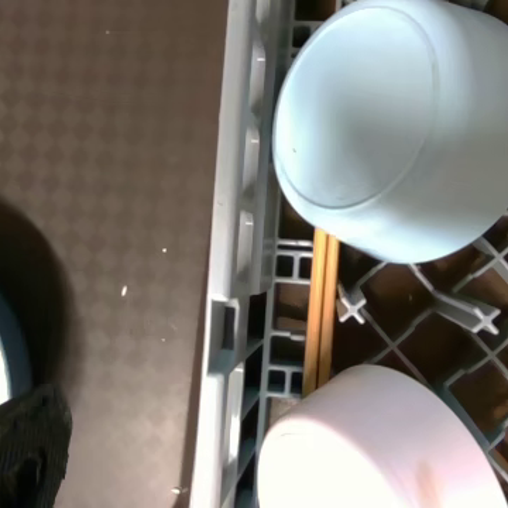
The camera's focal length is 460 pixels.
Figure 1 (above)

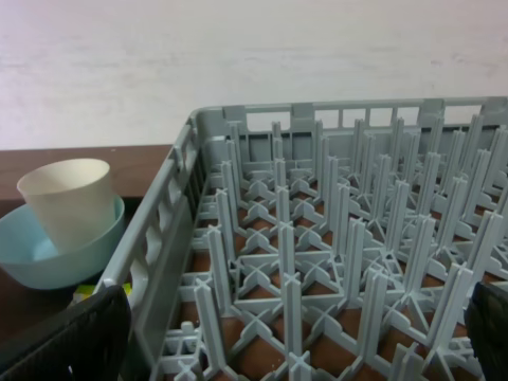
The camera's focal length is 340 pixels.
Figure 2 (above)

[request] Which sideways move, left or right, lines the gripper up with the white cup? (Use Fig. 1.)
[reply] right
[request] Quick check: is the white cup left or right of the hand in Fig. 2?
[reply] left
